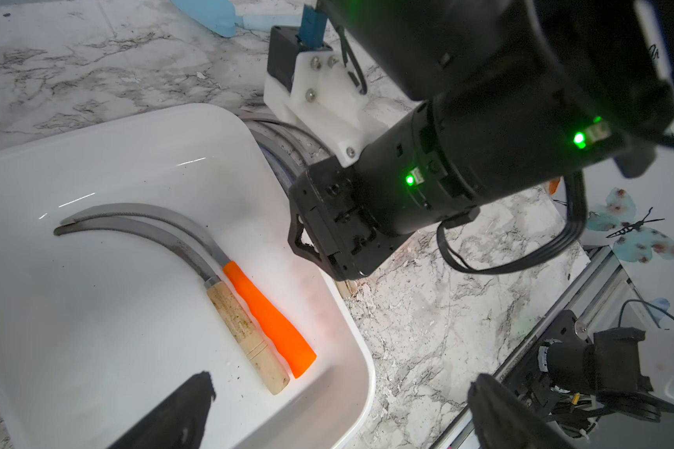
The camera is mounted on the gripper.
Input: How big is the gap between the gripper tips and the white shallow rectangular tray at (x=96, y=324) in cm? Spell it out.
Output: twenty-nine centimetres
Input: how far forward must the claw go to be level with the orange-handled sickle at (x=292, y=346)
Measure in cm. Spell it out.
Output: fifteen centimetres
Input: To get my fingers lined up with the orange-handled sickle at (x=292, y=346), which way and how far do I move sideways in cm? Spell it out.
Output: left by five centimetres
